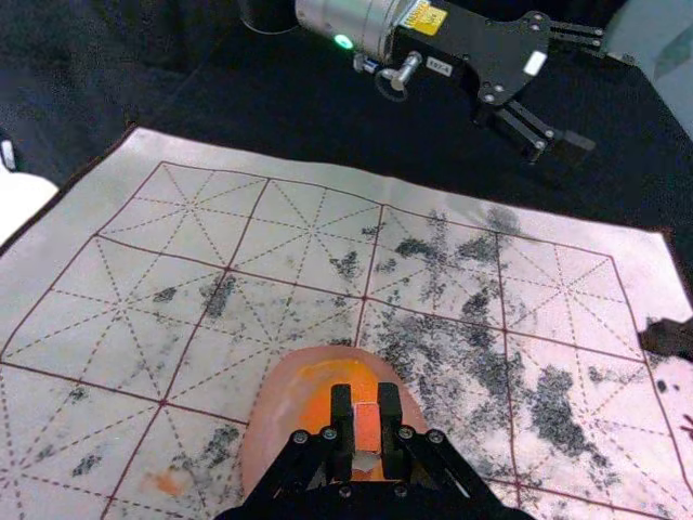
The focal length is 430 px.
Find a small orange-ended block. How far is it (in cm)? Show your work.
Location: (366, 412)
Edges: (366, 403), (368, 450)
Span in the image = sqrt((368 - 366)^2 + (450 - 403)^2) = 47 px
True span ≈ 1.6 cm
Distance from the camera = focal length * true span / span in the image = 430 * 1.6 / 47 = 14.6 cm
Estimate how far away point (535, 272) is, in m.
0.333
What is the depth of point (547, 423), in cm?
25.2
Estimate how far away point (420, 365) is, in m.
0.269
